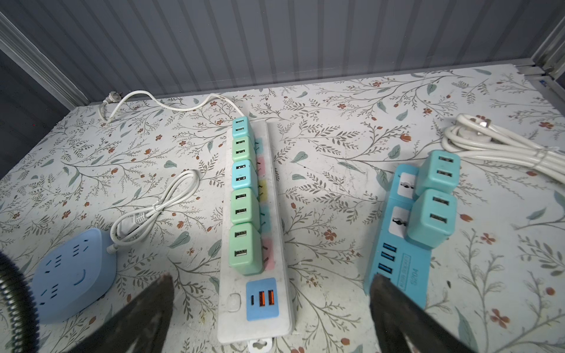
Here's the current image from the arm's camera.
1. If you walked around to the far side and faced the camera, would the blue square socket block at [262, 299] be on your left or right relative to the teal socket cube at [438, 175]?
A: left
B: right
B
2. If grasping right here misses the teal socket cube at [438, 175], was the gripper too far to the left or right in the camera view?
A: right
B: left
B
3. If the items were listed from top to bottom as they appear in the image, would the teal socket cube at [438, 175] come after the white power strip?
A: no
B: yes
A
